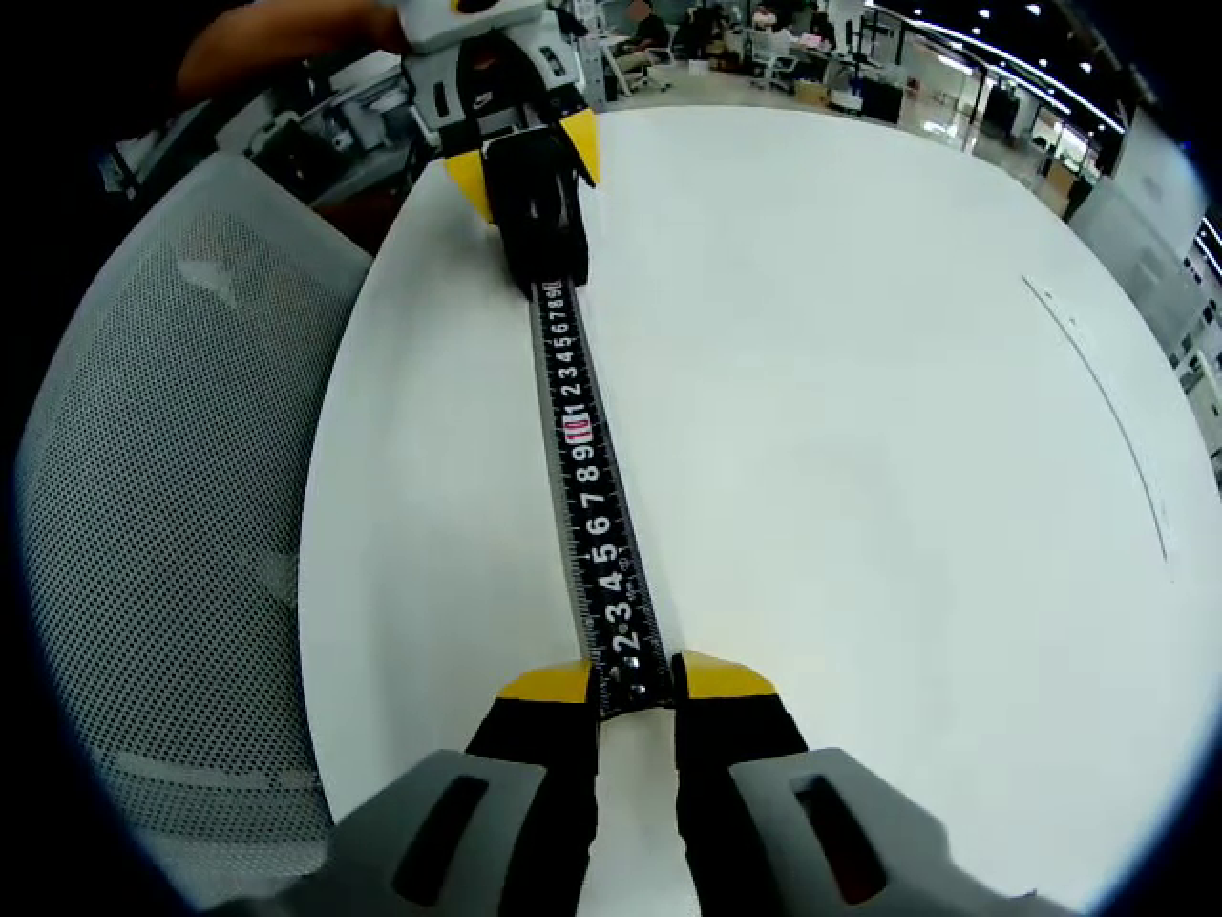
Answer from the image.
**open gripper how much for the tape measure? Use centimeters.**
2.5 centimetres

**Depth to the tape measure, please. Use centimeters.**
12.9 centimetres

